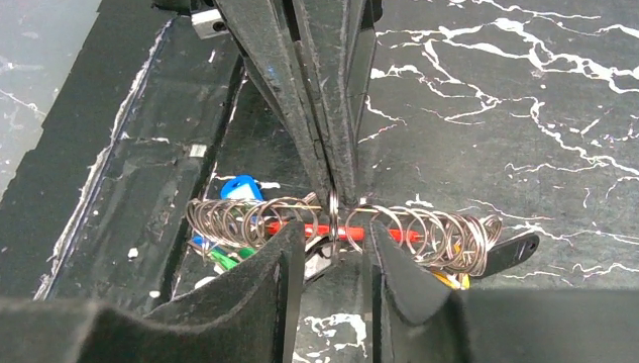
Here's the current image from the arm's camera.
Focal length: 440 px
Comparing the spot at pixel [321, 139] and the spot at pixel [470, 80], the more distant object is the spot at pixel [470, 80].
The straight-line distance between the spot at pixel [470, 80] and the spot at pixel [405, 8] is 8.1 centimeters.
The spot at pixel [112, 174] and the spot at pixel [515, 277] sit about 25.6 centimeters from each other.
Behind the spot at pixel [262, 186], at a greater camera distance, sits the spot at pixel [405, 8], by 5.2 centimeters.
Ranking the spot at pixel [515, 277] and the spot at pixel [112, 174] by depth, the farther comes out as the spot at pixel [112, 174].
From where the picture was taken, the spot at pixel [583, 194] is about 25.4 centimeters away.
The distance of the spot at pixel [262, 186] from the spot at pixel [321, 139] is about 14.5 centimeters.
